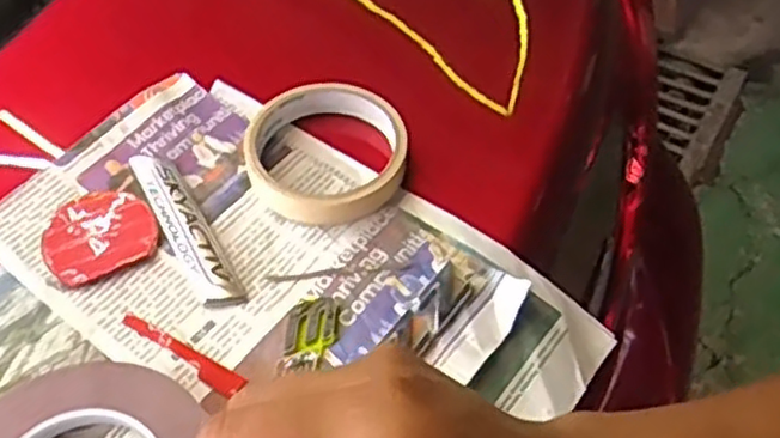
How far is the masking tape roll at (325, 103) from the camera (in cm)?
44.1
